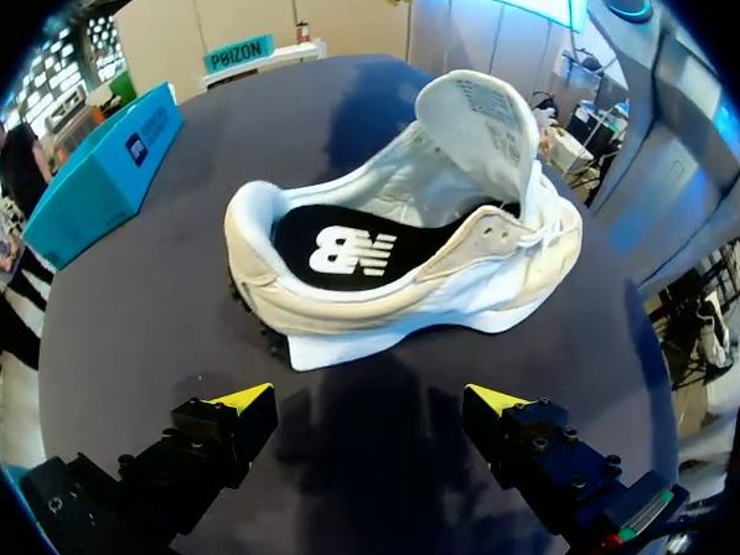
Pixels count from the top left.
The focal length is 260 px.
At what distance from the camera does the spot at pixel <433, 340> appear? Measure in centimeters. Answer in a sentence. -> The spot at pixel <433, 340> sits 19.0 cm from the camera.
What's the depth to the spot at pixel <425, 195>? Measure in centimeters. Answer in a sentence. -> The estimated depth of the spot at pixel <425, 195> from the camera is 16.7 cm.
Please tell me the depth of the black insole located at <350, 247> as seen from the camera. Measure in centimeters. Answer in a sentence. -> The depth at the black insole located at <350, 247> is 14.7 cm.
